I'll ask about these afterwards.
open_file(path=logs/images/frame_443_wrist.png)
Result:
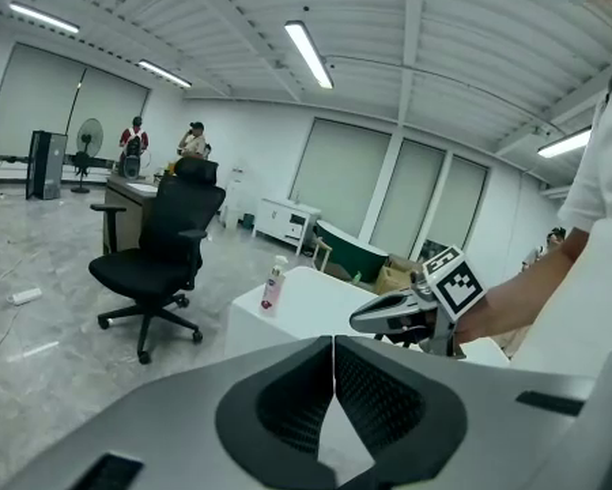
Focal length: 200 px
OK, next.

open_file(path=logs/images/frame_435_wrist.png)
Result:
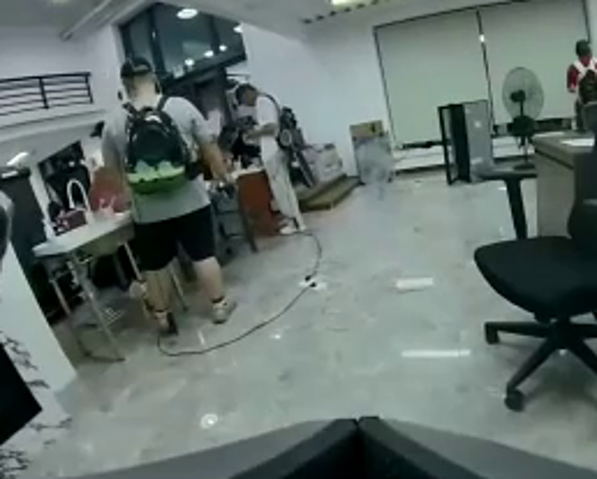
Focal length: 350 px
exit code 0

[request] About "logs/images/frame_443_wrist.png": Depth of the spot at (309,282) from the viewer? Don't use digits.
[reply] One hundred twenty-four centimetres
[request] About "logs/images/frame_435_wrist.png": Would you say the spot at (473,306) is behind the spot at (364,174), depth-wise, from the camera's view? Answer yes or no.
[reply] No
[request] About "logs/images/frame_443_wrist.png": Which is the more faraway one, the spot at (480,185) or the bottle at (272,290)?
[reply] The spot at (480,185)
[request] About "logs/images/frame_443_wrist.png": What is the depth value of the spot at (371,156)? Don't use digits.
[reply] Three hundred thirty-five centimetres
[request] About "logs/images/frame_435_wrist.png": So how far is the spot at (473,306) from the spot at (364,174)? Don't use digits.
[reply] Four hundred twenty-four centimetres
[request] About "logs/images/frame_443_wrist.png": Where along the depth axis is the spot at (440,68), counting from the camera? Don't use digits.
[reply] One hundred fifty-four centimetres
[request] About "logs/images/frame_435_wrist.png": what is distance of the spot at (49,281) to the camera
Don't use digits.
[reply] Two hundred eleven centimetres
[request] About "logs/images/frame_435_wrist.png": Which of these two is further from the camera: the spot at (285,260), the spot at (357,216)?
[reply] The spot at (357,216)
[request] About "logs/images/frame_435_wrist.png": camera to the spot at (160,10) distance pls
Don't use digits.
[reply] Six hundred eighty-one centimetres
